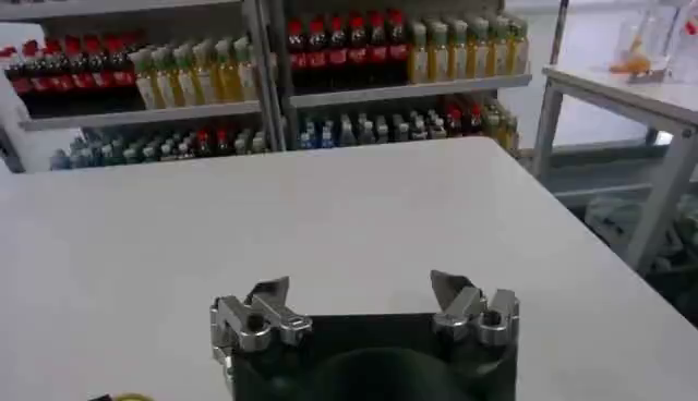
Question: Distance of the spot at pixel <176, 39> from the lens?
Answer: The camera is 1.430 metres from the spot at pixel <176, 39>.

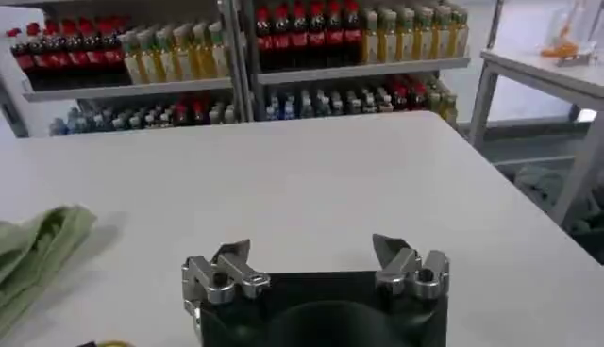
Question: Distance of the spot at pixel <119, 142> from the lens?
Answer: The camera is 0.614 metres from the spot at pixel <119, 142>.

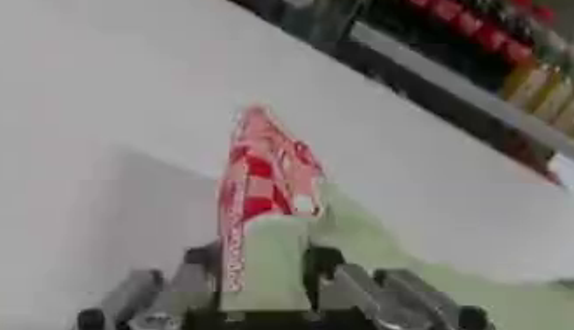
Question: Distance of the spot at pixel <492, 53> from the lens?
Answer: The camera is 1.431 metres from the spot at pixel <492, 53>.

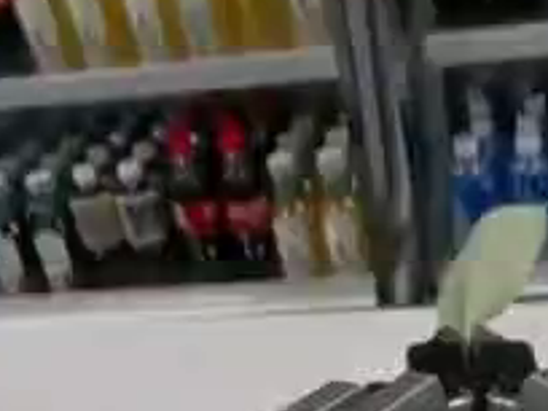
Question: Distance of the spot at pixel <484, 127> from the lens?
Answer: The camera is 1.188 metres from the spot at pixel <484, 127>.

